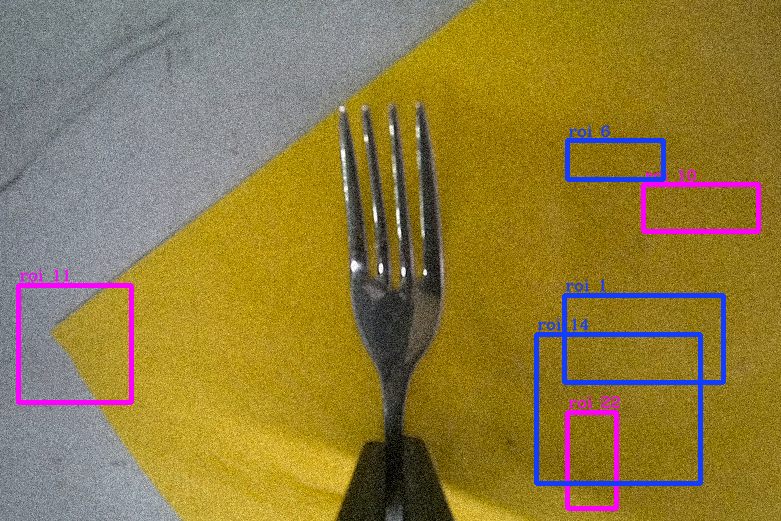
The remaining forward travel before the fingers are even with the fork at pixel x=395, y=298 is 9 millimeters.
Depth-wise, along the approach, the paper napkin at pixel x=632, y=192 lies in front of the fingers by 9 millimeters.
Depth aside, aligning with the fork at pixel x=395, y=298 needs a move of 2 millimeters to the right and 41 millimeters up.
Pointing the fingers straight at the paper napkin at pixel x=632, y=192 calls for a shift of 51 millimeters to the right and 65 millimeters up.
